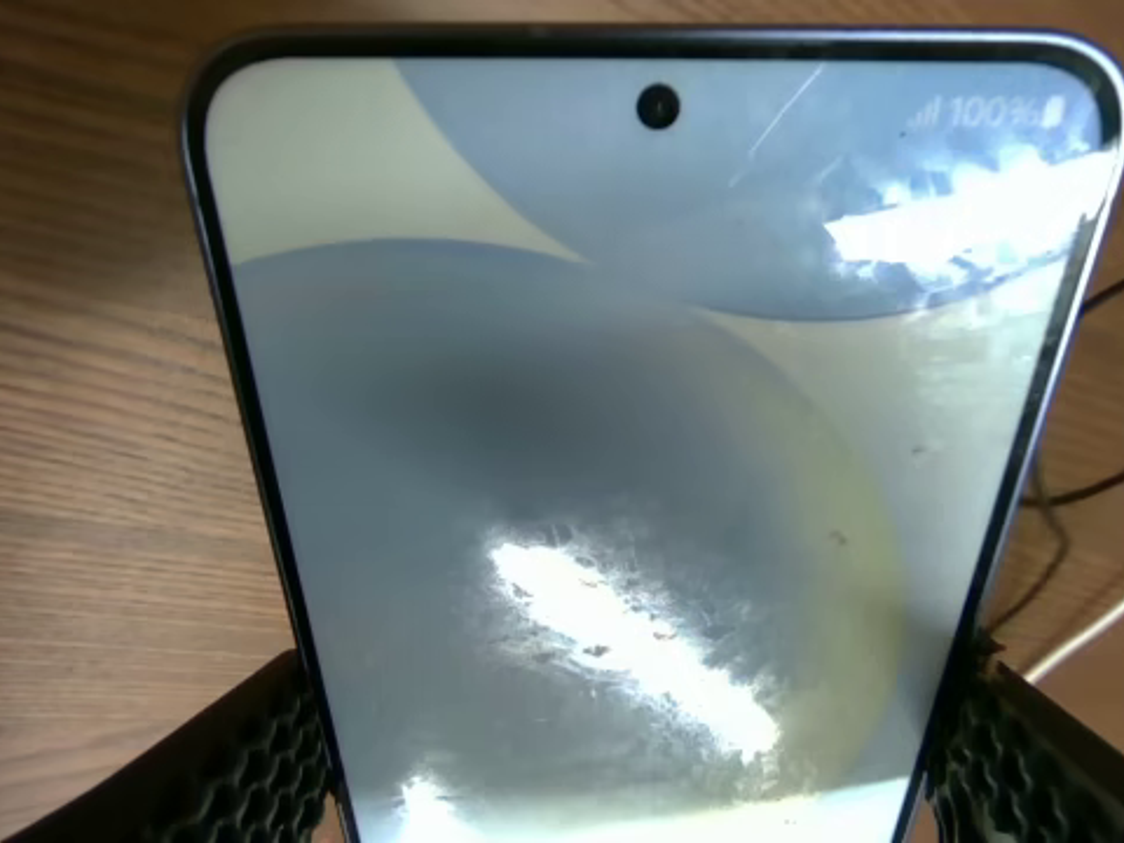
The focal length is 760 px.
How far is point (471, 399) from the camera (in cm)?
7.1
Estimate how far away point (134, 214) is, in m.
0.187
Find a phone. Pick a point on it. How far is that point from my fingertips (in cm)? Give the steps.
Where the fingertips would meet: at (590, 692), depth ≈ 9.5 cm
Phone: at (647, 277), depth ≈ 6.6 cm
Forward = object depth − fingertip depth = 6.6 − 9.5 = -2.9 cm
Right of the fingertips ≈ 0.5 cm
Down from the fingertips ≈ -4.6 cm
Distance = √(forward² + right² + down²) = √((-2.9)² + 0.5² + (-4.6)²) = 5.5 cm
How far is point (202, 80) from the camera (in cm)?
5.9
